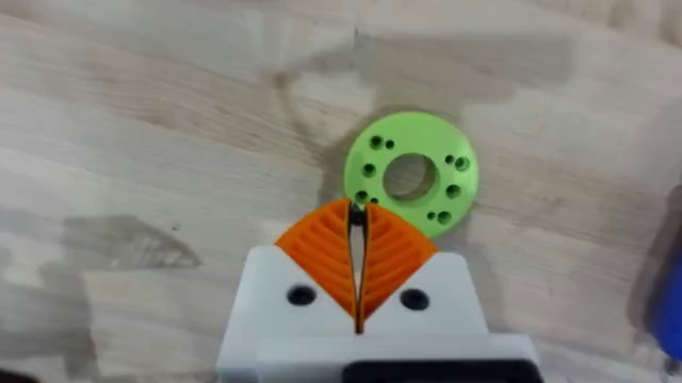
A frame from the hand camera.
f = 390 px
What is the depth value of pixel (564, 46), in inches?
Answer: 9.8 in
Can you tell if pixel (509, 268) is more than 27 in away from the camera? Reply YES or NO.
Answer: NO
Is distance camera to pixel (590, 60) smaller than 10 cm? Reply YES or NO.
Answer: NO
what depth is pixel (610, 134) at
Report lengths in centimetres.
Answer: 26.4 cm
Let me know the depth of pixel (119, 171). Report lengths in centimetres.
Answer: 27.9 cm
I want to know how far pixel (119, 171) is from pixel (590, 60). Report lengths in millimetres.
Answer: 330 mm
